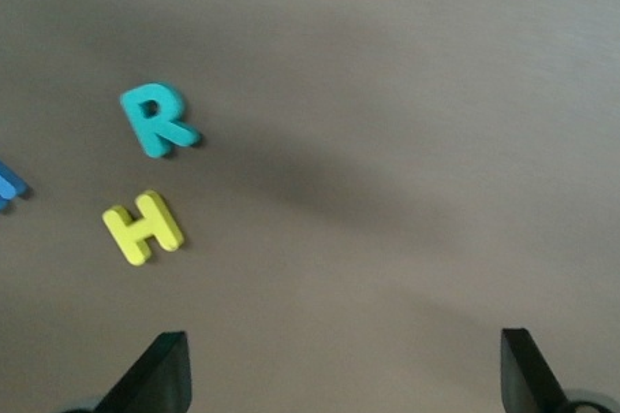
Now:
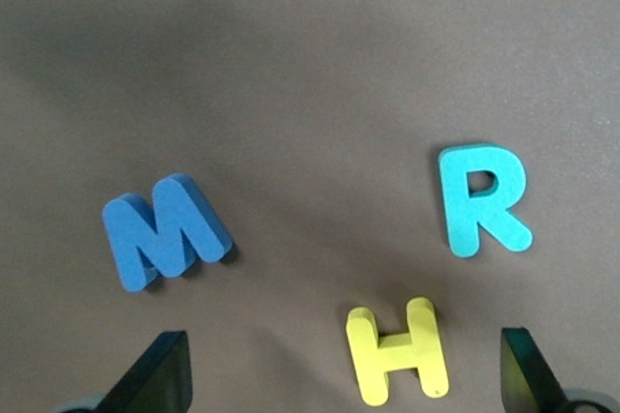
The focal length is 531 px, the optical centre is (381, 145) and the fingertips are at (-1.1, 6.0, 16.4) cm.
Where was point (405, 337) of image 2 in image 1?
[142, 216]
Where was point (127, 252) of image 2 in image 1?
out of view
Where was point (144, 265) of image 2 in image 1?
out of view
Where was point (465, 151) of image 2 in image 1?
[132, 91]
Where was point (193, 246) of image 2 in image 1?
out of view
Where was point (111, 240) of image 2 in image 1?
out of view
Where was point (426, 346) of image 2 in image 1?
[154, 219]
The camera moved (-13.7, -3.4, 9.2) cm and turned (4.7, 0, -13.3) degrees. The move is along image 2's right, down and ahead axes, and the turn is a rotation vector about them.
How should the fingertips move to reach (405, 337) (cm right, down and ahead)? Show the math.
In image 1: (142, 216)
Lens distortion: small
Corrected for the turn = (142, 216) rotated by (-4.7, 0, 13.3) degrees = (125, 203)
Parallax in x = 125 − 405 = -280 px
Pixels from centre = 125 − 381 = -256 px
Depth = (focal length × move right − pixels from centre × move ahead) ÷ parallax = (531 × (-13.7) − (-256) × 9.2) ÷ (-280) = (-7274.7 − (-2355.2)) ÷ (-280) = -4919.5 ÷ (-280) = 17.6 cm
Right of the camera = (x − centre x) × depth ÷ focal length = (405 − 381) × 17.6 ÷ 531 = 0.8 cm
Down from the camera = (y − centre y) × depth ÷ focal length = (337 − 145) × 17.6 ÷ 531 = 6.4 cm
Offset = (right, down, depth) − fingertips = (0.8, 6.4, 17.6) − (-1.1, 6.0, 16.4) = (1.9, 0.4, 1.2) cm
Between the fingers? maybe
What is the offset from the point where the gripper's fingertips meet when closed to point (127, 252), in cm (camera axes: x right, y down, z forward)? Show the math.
In image 1: out of view, so can't triangulate
Depth by eye ≈ 17.4 cm
Right of the camera = (x − centre x) × depth ÷ focal length = (127 − 381) × 17.4 ÷ 531 = -8.3 cm
Down from the camera = (y − centre y) × depth ÷ focal length = (252 − 145) × 17.4 ÷ 531 = 3.5 cm
Offset = (right, down, depth) − fingertips = (-8.3, 3.5, 17.4) − (-1.1, 6.0, 16.4) = (-7.2, -2.5, 1.0) cm
Between the fingers? no
